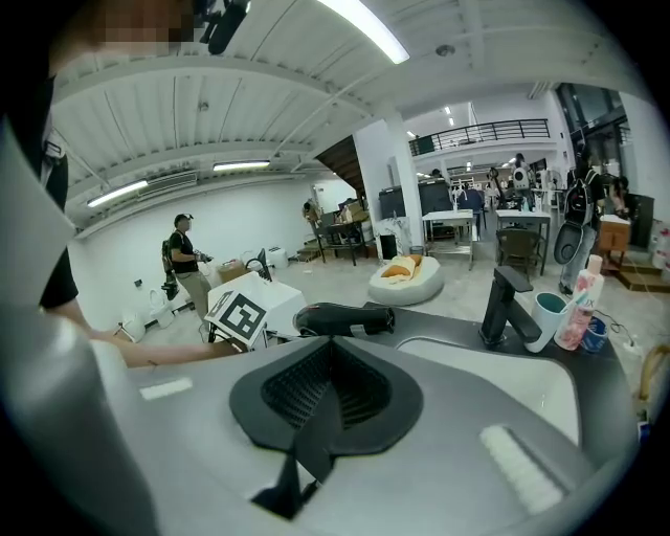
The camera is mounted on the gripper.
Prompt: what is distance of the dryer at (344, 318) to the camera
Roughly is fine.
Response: 0.3m

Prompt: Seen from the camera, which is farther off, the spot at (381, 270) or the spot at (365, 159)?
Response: the spot at (365, 159)

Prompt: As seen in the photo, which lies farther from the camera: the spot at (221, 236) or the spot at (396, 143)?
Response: the spot at (221, 236)

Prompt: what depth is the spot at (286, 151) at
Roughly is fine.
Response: 3.1m

